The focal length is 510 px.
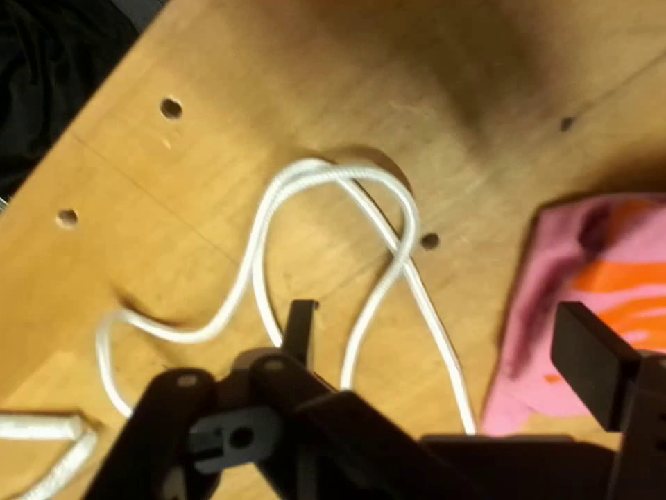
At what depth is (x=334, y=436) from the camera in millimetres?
87

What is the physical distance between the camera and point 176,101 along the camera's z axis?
0.214 m

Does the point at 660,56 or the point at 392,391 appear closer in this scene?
the point at 660,56

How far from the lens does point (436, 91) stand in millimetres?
206

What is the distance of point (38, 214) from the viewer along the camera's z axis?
24.7 centimetres

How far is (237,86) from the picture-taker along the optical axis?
20.9cm

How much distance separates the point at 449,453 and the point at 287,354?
0.047 meters

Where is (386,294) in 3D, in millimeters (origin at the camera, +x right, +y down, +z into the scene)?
(27, 23, 261)

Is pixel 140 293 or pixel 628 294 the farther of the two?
pixel 140 293

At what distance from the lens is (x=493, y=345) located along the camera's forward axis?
0.924 feet

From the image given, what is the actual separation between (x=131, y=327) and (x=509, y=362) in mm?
206

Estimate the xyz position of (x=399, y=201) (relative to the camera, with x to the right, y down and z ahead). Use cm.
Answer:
(3.0, -2.2, 22.9)

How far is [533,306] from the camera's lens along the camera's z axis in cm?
24.4

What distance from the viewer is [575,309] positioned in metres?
0.150

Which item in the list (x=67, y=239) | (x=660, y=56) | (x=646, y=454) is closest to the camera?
(x=646, y=454)

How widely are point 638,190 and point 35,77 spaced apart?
1.264 meters

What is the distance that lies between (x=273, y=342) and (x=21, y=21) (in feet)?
3.661
